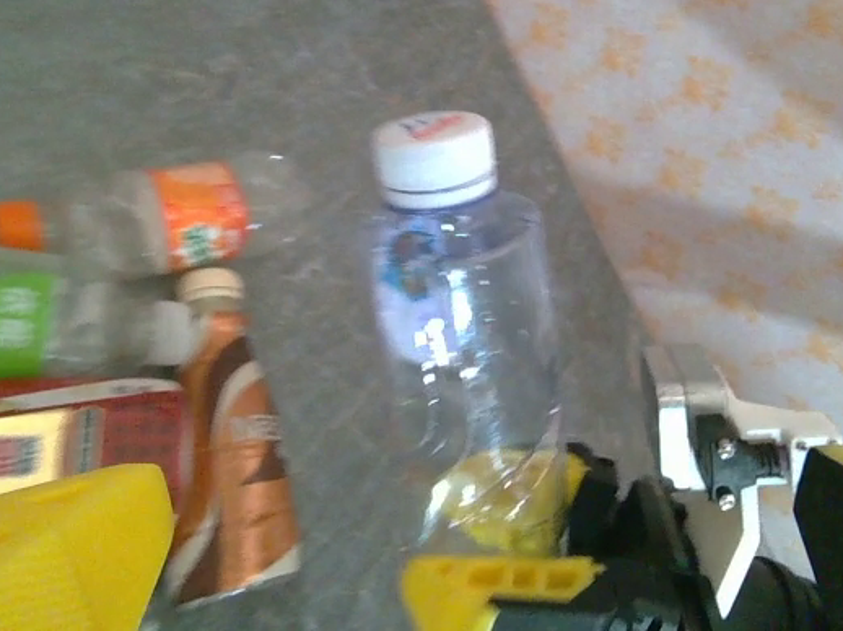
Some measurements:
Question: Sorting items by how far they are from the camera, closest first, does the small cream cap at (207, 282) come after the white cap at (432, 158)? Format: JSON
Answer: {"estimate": "yes"}

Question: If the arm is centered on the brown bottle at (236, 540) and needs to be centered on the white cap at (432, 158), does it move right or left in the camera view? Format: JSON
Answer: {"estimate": "right"}

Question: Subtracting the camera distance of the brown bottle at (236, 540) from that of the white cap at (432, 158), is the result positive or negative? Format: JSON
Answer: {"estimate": "negative"}

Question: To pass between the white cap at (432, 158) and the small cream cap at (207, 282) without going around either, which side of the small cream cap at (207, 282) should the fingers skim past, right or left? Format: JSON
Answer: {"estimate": "right"}

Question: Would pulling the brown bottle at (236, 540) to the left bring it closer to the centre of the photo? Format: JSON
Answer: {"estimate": "no"}

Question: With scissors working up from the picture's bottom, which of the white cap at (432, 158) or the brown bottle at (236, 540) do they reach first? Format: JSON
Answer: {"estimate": "the brown bottle"}

